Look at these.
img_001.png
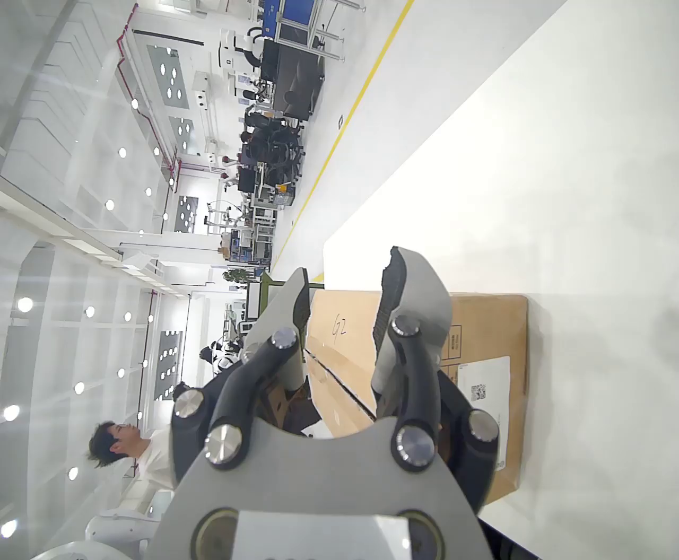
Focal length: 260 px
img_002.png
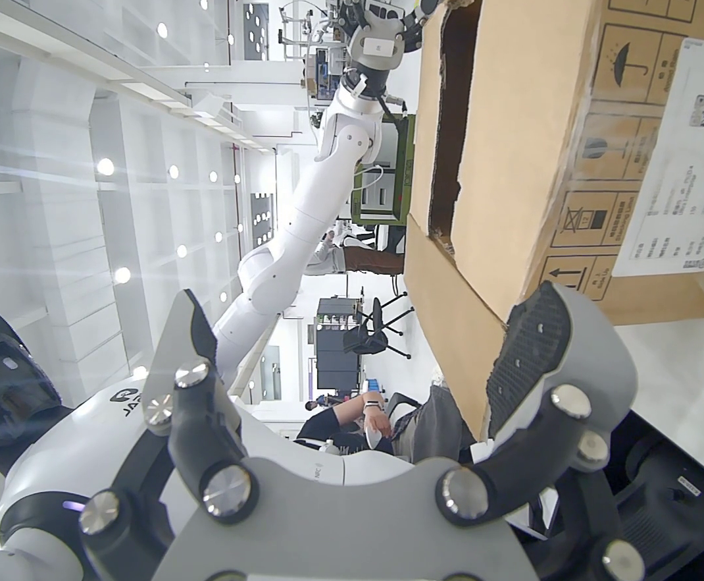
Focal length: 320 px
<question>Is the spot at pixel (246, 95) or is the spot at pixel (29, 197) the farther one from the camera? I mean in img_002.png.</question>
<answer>the spot at pixel (246, 95)</answer>
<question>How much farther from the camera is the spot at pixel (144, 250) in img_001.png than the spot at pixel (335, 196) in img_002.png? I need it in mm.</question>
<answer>5079 mm</answer>
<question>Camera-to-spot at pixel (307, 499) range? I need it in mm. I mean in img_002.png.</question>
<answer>about 59 mm</answer>
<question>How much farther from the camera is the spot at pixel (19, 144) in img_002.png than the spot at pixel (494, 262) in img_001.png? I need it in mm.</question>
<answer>3012 mm</answer>
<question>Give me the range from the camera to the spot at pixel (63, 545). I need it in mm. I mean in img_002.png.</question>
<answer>about 330 mm</answer>
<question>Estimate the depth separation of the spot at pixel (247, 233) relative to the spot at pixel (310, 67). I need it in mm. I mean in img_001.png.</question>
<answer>about 2719 mm</answer>
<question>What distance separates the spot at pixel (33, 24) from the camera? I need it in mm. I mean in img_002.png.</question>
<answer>about 2853 mm</answer>
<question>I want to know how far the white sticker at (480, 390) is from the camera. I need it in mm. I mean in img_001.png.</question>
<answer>about 257 mm</answer>
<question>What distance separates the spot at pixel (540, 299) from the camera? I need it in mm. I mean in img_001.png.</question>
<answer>about 271 mm</answer>
